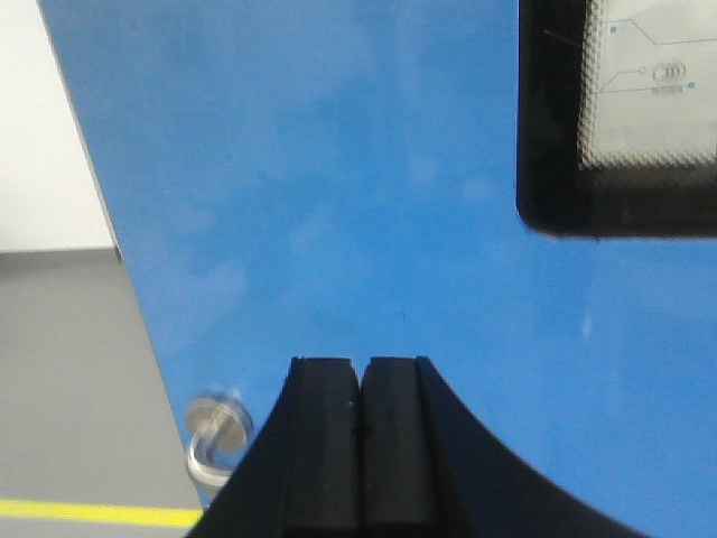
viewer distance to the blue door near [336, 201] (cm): 27.5
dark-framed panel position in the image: [615, 118]
